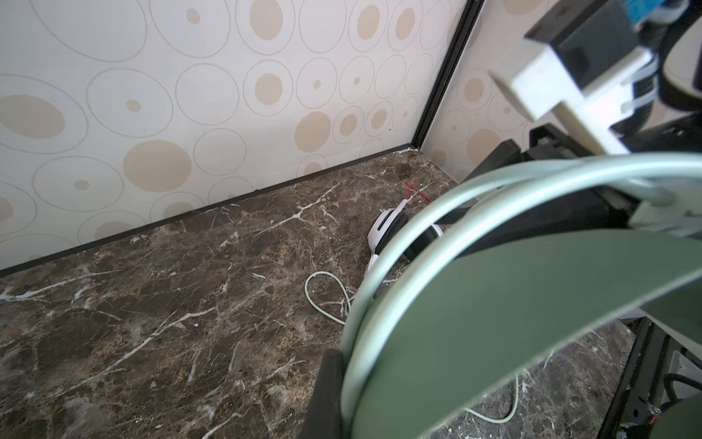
<question>How far back from the lens is the point at (77, 55)?
(1) 202 millimeters
(2) 503 millimeters
(3) 319 millimeters</question>
<answer>(3) 319 millimeters</answer>
<question>Is it the point at (433, 76) or the point at (573, 326) that's farther from the camera?
(1) the point at (573, 326)
(2) the point at (433, 76)</question>
<answer>(2) the point at (433, 76)</answer>
<question>From this vantage point, how far off is the point at (623, 370)?
(1) 965 millimeters
(2) 1872 millimeters
(3) 497 millimeters</question>
<answer>(3) 497 millimeters</answer>
<question>Estimate how far from the lens the point at (283, 315) is.
(1) 943 millimeters
(2) 202 millimeters
(3) 437 millimeters</question>
<answer>(3) 437 millimeters</answer>
<question>Quick one: the point at (341, 66) nearer the lens than the point at (260, 78)?
(1) No
(2) Yes</question>
<answer>(1) No</answer>
<question>What's the spatial distance between the point at (260, 78) and the point at (433, 76)?
(1) 1141 millimeters
(2) 5288 millimeters
(3) 2456 millimeters
(4) 530 millimeters</question>
<answer>(4) 530 millimeters</answer>
<question>How far is the point at (77, 55) to the point at (341, 66)?
(1) 250 millimeters
(2) 730 millimeters
(3) 428 millimeters</question>
<answer>(3) 428 millimeters</answer>
